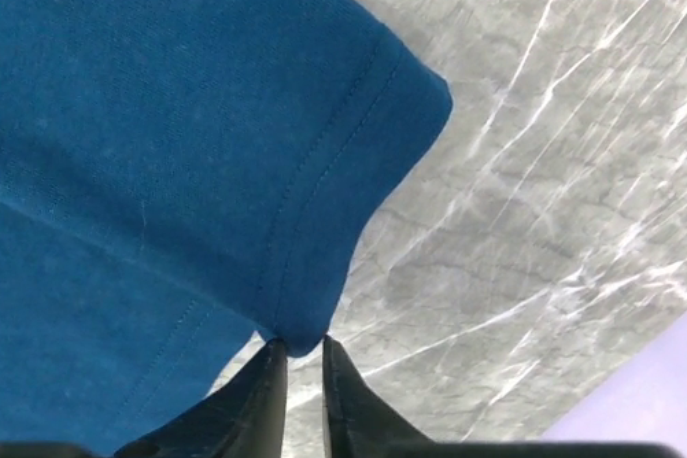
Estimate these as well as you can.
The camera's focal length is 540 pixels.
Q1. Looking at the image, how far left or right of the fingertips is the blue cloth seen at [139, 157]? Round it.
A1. Probably 4 cm left.

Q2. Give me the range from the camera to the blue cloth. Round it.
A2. Its depth is about 13 cm.

